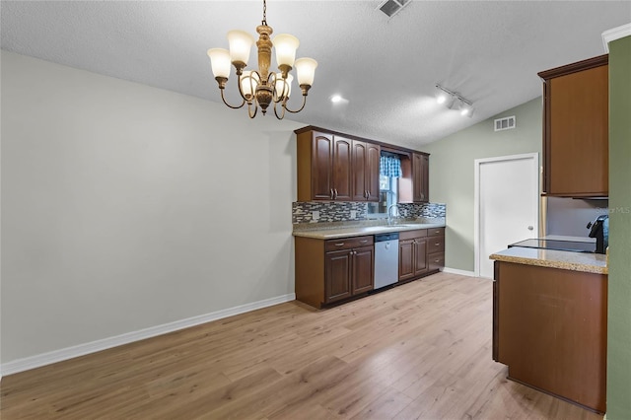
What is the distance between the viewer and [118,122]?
261cm

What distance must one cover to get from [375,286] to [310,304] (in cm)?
98

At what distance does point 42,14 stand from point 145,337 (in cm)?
269

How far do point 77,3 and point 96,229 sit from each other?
66.7 inches

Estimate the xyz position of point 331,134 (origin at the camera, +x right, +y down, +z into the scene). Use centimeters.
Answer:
(22, -101, 385)

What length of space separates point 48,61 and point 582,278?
4.13m

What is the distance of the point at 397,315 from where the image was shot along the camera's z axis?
10.8 ft

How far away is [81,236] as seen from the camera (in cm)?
245

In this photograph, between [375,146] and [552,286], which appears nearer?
[552,286]

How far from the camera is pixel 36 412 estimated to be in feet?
5.81

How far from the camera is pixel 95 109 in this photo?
250cm

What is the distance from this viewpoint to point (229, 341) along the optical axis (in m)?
2.69

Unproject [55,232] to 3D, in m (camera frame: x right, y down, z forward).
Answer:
(-2.13, 0.18, 2.35)

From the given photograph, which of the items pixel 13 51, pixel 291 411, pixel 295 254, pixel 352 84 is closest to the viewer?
pixel 291 411

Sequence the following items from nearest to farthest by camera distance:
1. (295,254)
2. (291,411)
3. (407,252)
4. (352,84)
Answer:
(291,411), (352,84), (295,254), (407,252)

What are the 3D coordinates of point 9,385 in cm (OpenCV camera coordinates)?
(-218, 125, 204)

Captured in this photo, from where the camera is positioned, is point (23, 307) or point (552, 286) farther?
point (23, 307)

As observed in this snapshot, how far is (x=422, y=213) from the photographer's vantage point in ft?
19.0

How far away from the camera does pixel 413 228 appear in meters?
4.66

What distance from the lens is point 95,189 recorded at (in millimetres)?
2506

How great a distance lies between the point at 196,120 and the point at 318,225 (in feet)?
6.90

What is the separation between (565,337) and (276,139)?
10.8ft

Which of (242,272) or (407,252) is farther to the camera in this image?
(407,252)
